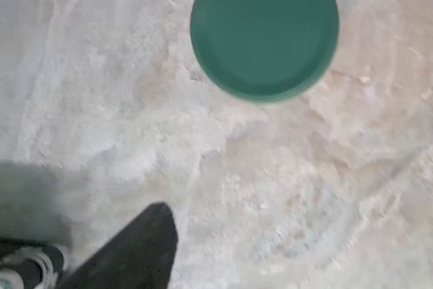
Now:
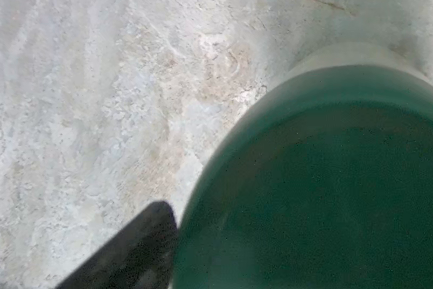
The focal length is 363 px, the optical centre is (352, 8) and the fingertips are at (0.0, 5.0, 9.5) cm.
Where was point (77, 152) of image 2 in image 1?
[106, 71]
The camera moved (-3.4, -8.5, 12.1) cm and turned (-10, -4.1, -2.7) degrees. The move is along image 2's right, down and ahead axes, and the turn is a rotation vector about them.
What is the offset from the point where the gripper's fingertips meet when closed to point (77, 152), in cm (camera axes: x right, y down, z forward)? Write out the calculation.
Same point in image 1: (106, 71)
Lens distortion: small
Without the rotation = (106, 71) rotated by (10, 4.1, 2.7) degrees = (144, -5)
Parallax in y = -5 - 152 = -157 px
Pixels from centre = -5 - 8 = -13 px
Depth = (focal length * move down - pixels from centre * move ahead) / parallax = (363 * (-8.5) - (-13) * 12.1) / (-157) = (-3085.5 - (-157.3)) / (-157) = -2928.2 / (-157) = 18.7 cm
Right of the camera: about -14.2 cm
Down from the camera: about 6.9 cm
Offset = (right, down, depth) - fingertips = (-14.2, 6.9, 18.7) - (0.0, 5.0, 9.5) = (-14.2, 1.9, 9.2) cm
Would the fingertips close on that exact spot? no
